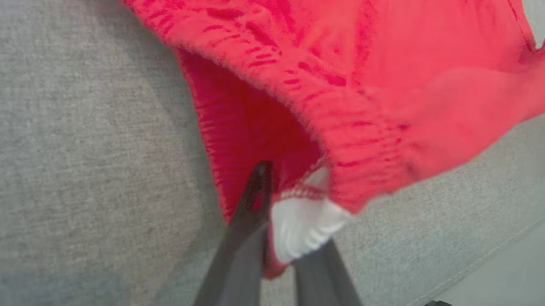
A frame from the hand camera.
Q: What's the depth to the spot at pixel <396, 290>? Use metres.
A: 0.16 metres.
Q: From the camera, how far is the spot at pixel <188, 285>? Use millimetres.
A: 109 millimetres.
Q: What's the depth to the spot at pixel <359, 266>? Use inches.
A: 6 inches.
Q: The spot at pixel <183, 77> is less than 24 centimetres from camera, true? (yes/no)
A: Yes.
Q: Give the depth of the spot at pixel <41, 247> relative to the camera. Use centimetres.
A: 9 centimetres.
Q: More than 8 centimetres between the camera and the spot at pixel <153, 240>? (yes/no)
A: Yes.
